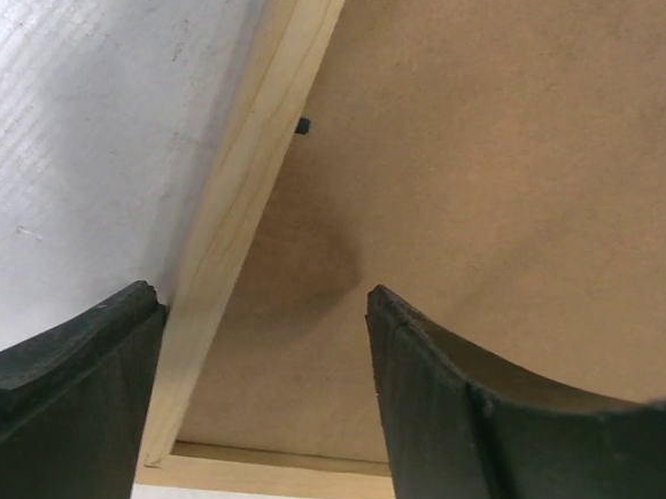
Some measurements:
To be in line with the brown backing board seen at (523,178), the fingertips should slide 3.3 in to the right.
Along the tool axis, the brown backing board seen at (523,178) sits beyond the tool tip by 1.3 in.
